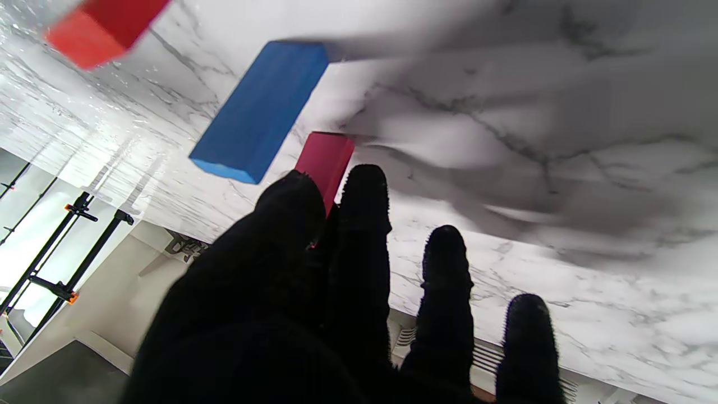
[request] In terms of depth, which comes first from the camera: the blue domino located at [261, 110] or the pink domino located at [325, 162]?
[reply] the blue domino
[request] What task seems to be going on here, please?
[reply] Handling or arranging coloured blocks
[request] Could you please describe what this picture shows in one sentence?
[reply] Dark, fuzzy-looking fingers reach over a white marble-patterned surface with a few colourful rectangular blocks on it, and a room with black stands is visible beyond the edge.
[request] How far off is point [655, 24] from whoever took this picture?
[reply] 5.2 centimeters
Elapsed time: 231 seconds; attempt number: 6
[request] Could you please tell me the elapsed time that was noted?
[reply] 231 seconds
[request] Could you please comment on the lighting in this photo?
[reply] Bright, with glare and soft shadows
